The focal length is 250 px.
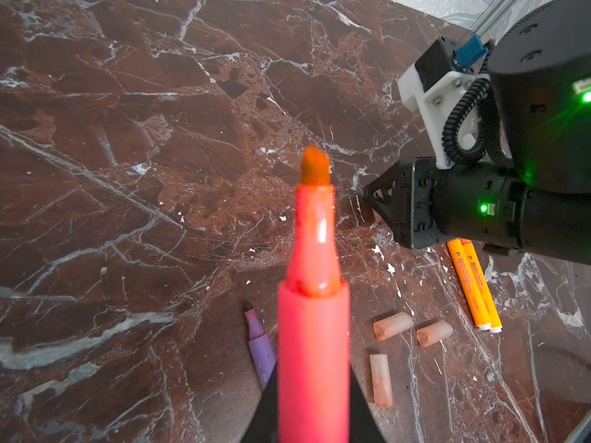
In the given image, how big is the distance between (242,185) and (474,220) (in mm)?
191

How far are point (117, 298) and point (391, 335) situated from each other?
221 millimetres

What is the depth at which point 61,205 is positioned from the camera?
0.621 feet

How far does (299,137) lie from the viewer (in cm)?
28.4

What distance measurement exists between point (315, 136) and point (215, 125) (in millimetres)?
109

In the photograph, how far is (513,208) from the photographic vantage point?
14.0 cm

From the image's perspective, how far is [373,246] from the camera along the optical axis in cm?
26.5

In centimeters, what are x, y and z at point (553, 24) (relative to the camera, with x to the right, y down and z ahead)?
(11.0, -7.9, 9.7)

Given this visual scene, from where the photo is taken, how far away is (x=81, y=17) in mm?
248

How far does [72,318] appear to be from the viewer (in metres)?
0.169

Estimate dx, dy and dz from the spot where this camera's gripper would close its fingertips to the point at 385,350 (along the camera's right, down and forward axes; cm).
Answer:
(7.8, 6.3, 13.3)

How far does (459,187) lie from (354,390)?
15.7cm

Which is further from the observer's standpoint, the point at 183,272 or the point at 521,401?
the point at 521,401

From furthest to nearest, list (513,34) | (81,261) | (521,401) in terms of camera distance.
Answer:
(521,401)
(81,261)
(513,34)

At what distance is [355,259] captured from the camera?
252mm

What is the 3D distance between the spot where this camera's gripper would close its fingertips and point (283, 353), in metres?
0.053

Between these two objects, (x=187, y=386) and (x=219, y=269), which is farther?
(x=219, y=269)

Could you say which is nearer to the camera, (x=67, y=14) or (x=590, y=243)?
(x=590, y=243)

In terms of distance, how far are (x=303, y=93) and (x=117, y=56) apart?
0.618 ft

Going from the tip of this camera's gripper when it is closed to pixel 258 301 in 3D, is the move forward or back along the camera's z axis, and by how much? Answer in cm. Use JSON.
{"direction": "forward", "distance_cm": 11.3}

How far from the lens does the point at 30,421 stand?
0.149m

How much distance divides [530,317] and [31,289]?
0.503 metres

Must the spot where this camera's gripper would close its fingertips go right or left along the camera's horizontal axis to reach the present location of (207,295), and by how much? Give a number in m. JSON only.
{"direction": "left", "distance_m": 0.073}

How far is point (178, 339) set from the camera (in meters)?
0.182

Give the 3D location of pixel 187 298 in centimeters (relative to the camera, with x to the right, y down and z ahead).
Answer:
(-7.9, 5.4, 19.2)

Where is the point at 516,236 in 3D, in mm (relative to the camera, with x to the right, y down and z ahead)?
(136, 8, 142)

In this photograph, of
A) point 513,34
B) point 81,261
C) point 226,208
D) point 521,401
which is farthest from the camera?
point 521,401
